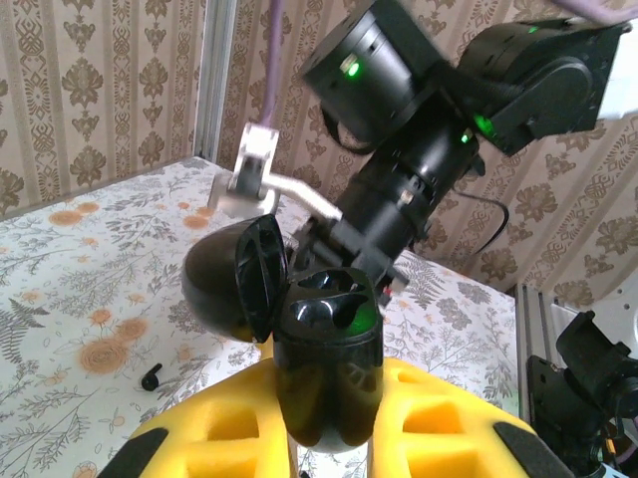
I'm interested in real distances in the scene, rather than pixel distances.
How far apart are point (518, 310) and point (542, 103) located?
21.14 inches

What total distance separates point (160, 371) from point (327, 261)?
0.901 ft

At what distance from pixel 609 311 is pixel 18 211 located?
76.4 cm

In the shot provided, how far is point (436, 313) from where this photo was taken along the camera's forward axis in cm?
59.7

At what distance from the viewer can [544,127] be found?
0.221 metres

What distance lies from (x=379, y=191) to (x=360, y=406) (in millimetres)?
187

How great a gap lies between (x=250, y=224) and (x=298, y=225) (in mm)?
636

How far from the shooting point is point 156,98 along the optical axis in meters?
0.724

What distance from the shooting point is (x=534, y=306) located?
0.689 meters

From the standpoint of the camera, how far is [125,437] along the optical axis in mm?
332

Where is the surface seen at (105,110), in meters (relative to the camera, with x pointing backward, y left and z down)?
(-0.637, 0.360, -0.215)

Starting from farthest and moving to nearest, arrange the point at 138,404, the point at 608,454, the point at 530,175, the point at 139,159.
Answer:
the point at 139,159 > the point at 530,175 > the point at 608,454 > the point at 138,404

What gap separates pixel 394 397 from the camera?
0.069 m

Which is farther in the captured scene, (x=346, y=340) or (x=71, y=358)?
(x=71, y=358)

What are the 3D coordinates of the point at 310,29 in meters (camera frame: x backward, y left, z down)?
(-0.714, 0.022, -0.389)

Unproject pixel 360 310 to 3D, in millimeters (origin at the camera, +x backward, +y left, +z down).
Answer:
(-73, -7, 13)

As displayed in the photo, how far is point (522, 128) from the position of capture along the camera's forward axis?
0.729ft

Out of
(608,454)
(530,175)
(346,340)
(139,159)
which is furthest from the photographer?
(139,159)

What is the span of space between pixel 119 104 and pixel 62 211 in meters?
0.213

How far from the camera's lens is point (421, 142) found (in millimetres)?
242

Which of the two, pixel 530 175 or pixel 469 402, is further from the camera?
pixel 530 175

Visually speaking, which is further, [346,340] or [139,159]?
[139,159]

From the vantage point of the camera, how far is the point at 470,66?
25.0 cm
